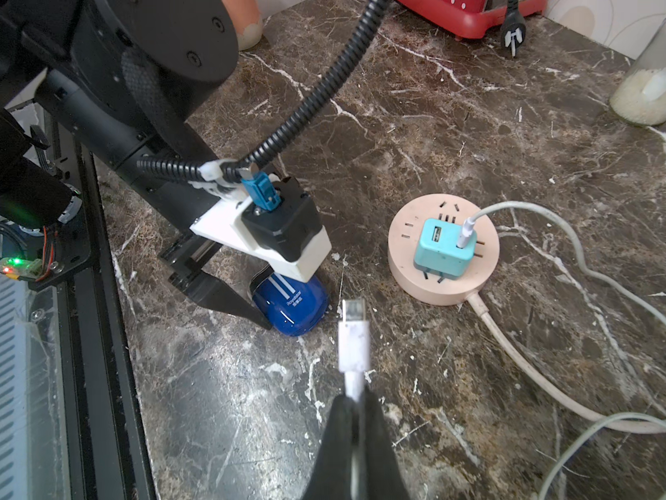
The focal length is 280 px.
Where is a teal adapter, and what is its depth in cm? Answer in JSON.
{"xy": [443, 248], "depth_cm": 20.8}
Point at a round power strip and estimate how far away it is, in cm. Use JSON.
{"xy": [407, 269], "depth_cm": 25.3}
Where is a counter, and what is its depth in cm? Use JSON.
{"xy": [519, 131], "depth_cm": 35.1}
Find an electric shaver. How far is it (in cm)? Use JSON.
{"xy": [292, 307], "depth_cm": 24.5}
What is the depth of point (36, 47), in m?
0.129
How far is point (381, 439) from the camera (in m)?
0.072
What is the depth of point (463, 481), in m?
0.205
